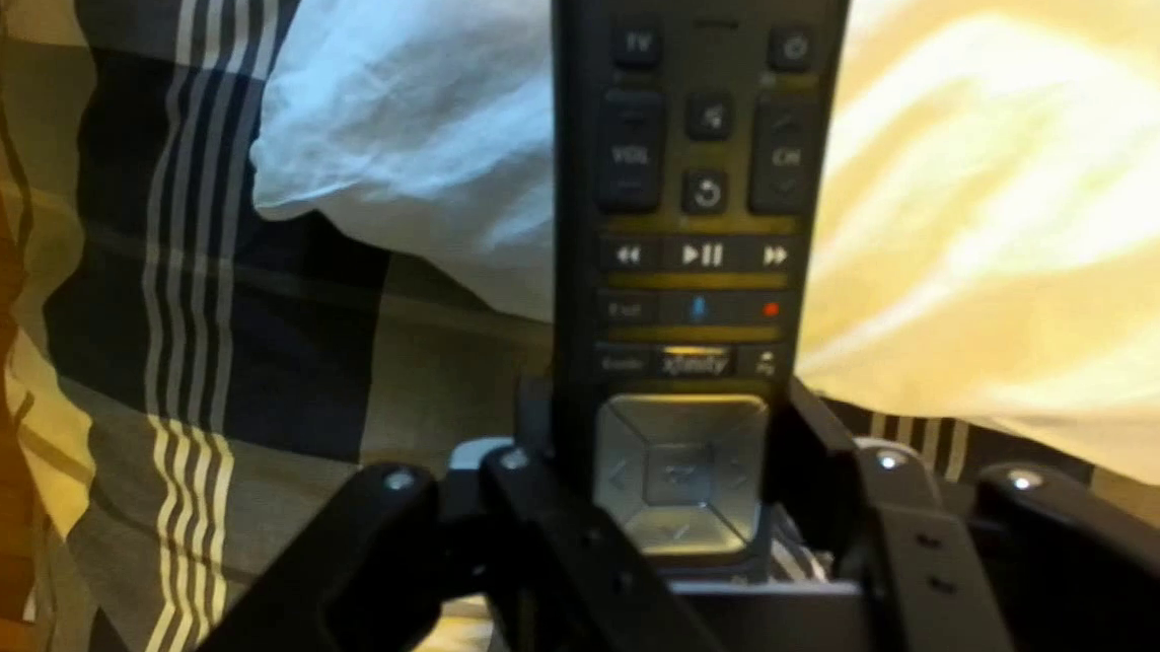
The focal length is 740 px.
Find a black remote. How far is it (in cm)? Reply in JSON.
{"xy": [698, 58], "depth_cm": 12.3}
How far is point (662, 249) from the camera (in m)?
0.133
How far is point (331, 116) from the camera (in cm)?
23.7
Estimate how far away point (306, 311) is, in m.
0.307
